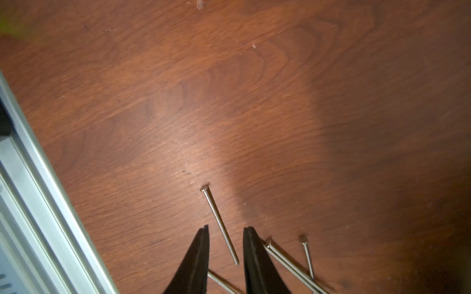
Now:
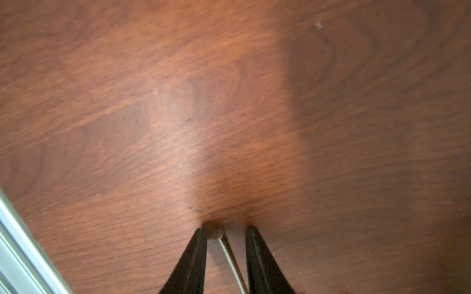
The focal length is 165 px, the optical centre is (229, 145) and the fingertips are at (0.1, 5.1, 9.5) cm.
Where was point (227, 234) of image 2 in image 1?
[211, 189]
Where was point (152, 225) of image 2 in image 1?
[157, 187]
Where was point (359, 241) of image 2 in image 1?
[304, 189]
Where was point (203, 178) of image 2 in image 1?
[191, 148]
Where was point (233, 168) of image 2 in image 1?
[211, 139]
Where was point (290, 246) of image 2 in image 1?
[256, 197]
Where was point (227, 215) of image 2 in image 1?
[209, 175]
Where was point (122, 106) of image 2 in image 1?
[138, 102]
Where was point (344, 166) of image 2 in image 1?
[284, 133]
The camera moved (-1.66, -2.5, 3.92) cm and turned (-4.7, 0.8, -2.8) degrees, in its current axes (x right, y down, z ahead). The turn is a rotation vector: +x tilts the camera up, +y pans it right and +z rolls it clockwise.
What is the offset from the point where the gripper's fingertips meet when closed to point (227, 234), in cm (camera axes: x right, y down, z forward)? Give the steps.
In image 1: (211, 189)
Lens distortion: small
With the camera's turn undone = (211, 189) rotated by (4.7, -0.8, 2.8) degrees = (207, 174)
Parallax in y = 174 − 234 = -60 px
Pixels from centre = 174 − 145 = 29 px
Depth = (focal length × move down − pixels from centre × move ahead) / parallax = (165 × (-2.5) − 29 × 3.92) / (-60) = (-412.5 − 113.68) / (-60) = -526.18 / (-60) = 8.8 cm
Right of the camera ≈ -0.1 cm
Down from the camera ≈ 4.4 cm
From the fingertips = (right, down, depth) − fingertips = (-0.1, 4.4, 8.8) − (0.1, 5.1, 9.5) = (-0.2, -0.7, -0.7) cm
If I closed now, would that point be between the fingertips? yes
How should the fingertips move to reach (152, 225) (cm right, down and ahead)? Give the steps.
In image 1: (157, 187)
Lens distortion: small
With the camera's turn undone = (157, 187) rotated by (4.7, -0.8, 2.8) degrees = (154, 170)
Parallax in y = 170 − 225 = -55 px
Pixels from centre = 170 − 145 = 25 px
Depth = (focal length × move down − pixels from centre × move ahead) / parallax = (165 × (-2.5) − 25 × 3.92) / (-55) = (-412.5 − 98) / (-55) = -510.5 / (-55) = 9.3 cm
Right of the camera ≈ -4.3 cm
Down from the camera ≈ 4.2 cm
From the fingertips = (right, down, depth) − fingertips = (-4.3, 4.2, 9.3) − (0.1, 5.1, 9.5) = (-4.4, -0.9, -0.2) cm
If I closed now, would that point be between the fingertips? maybe
